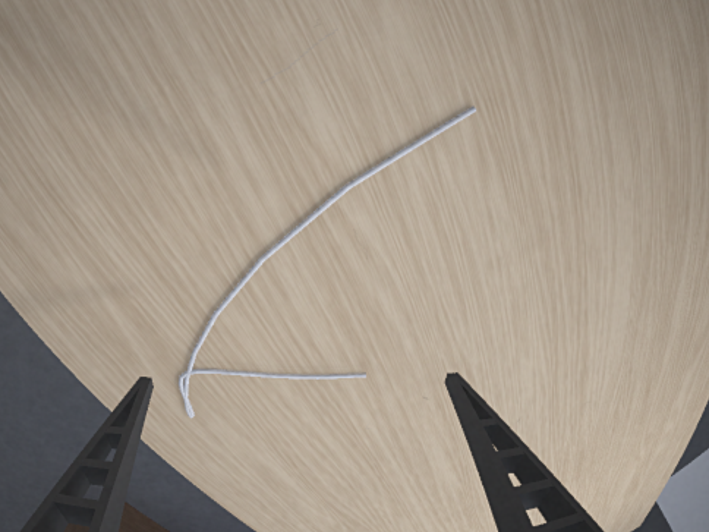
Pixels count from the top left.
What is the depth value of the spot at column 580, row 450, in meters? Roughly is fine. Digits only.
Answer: 0.41
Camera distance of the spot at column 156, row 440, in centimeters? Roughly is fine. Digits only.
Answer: 28
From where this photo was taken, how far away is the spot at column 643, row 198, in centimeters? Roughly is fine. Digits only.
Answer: 25
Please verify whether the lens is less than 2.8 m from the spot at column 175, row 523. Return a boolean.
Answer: True
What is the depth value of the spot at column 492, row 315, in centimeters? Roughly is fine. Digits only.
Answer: 27
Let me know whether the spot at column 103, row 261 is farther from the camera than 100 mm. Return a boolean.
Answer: True
